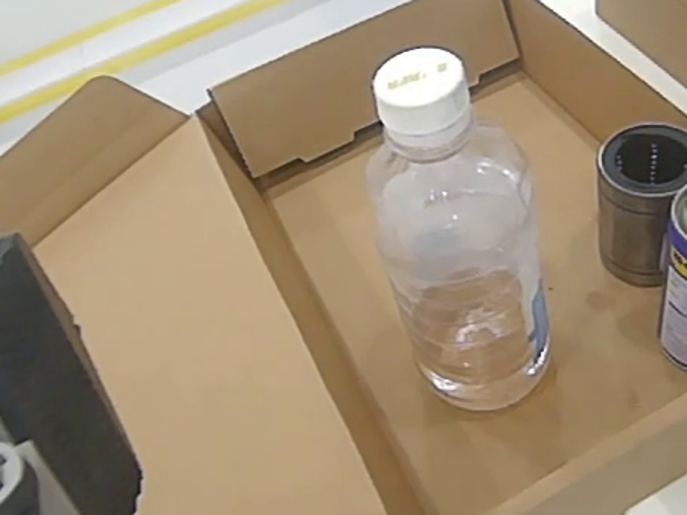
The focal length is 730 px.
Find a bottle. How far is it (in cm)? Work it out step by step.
Position in the image: (447, 179)
Endpoints: (378, 242), (534, 215)
Apparent span = √((534 - 378)² + (242 - 215)²) = 158 px
True span ≈ 5.8 cm
Depth = focal length · true span / apparent span = 730 · 5.8 / 158 = 26.8 cm
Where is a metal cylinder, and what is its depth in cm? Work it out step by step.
Position in the image: (643, 162)
Endpoints: (609, 272), (667, 126)
Apparent span = √((667 - 609)² + (272 - 126)²) = 157 px
True span ≈ 7.9 cm
Depth = focal length · true span / apparent span = 730 · 7.9 / 157 = 36.7 cm
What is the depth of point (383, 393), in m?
0.371
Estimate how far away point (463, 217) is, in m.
0.255
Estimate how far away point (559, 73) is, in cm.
46.6
